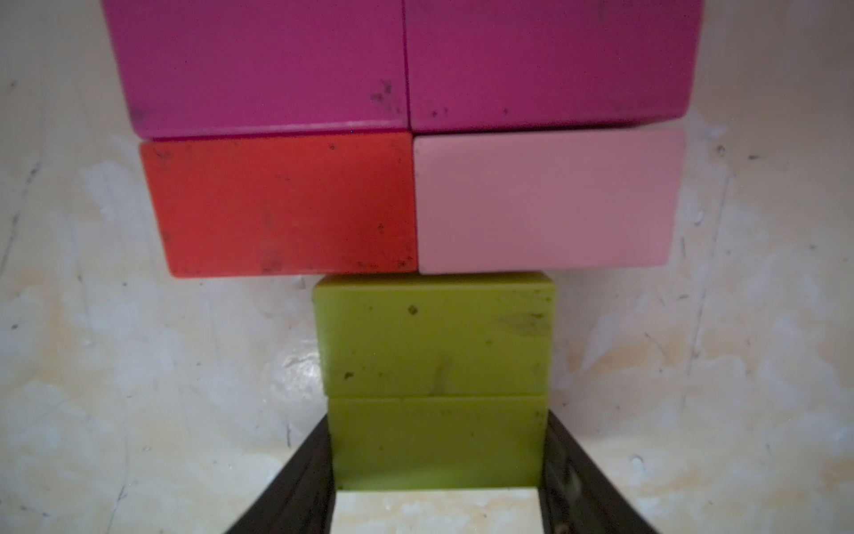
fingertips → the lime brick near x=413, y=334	0.038 metres.
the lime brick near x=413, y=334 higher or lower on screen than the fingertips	Higher.
